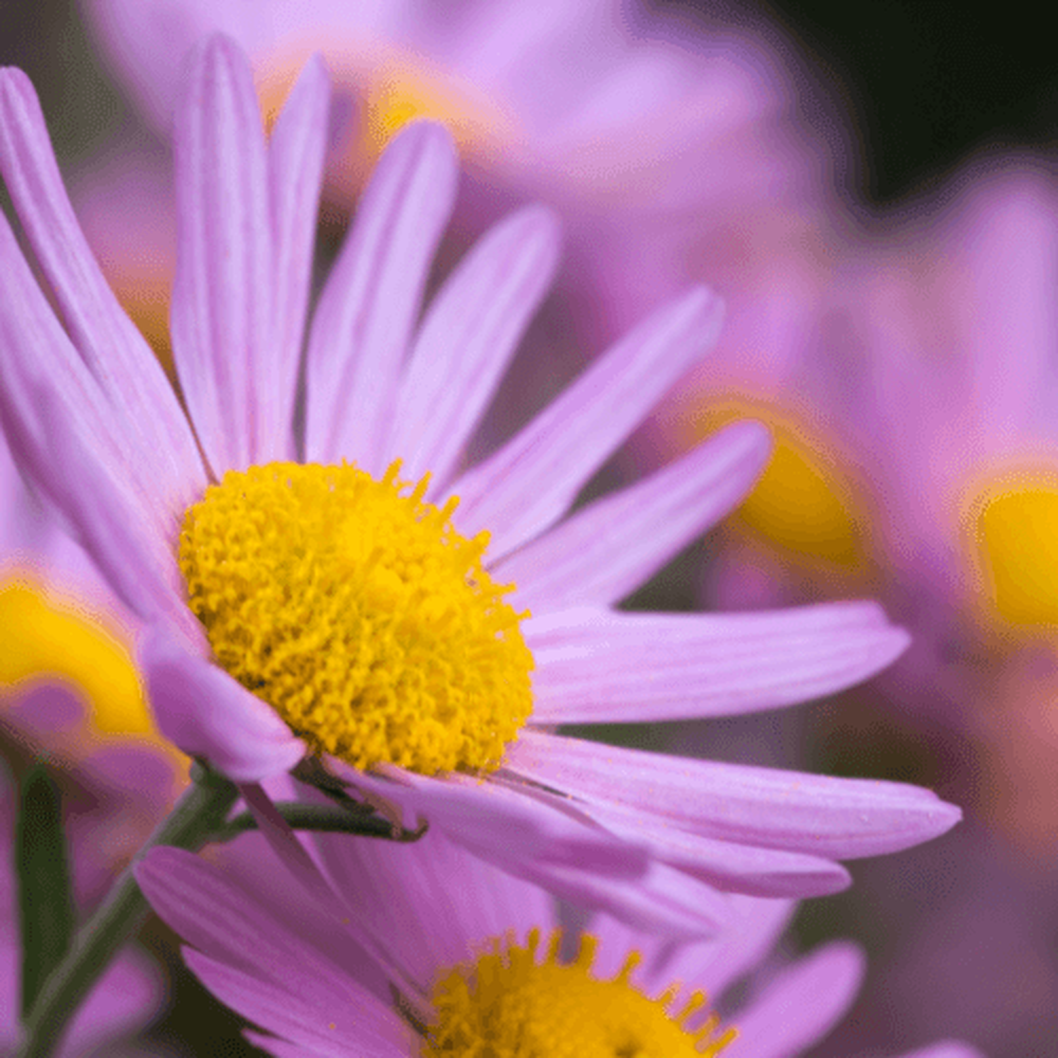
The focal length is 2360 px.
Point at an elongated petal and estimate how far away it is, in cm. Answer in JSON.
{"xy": [741, 798], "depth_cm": 9.6}
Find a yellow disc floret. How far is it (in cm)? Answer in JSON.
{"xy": [358, 616], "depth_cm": 9.7}
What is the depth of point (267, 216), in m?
0.102
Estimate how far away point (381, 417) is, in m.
0.112
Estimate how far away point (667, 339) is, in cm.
11.6
